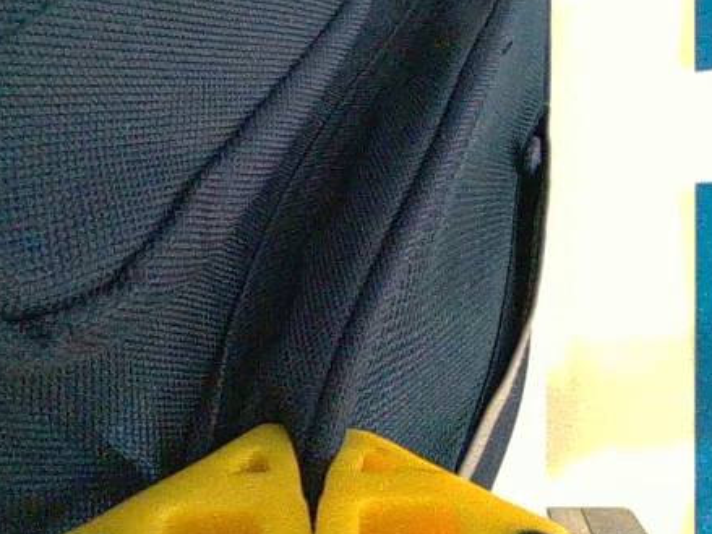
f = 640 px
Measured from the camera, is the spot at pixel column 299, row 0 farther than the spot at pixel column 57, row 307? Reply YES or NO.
YES
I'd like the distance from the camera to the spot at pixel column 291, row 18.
0.118 meters
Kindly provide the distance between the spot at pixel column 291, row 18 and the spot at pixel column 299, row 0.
0.004 meters
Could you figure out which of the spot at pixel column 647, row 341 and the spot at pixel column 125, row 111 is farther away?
The spot at pixel column 647, row 341
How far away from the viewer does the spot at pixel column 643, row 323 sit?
0.668 meters
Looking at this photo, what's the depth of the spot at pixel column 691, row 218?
0.648 meters
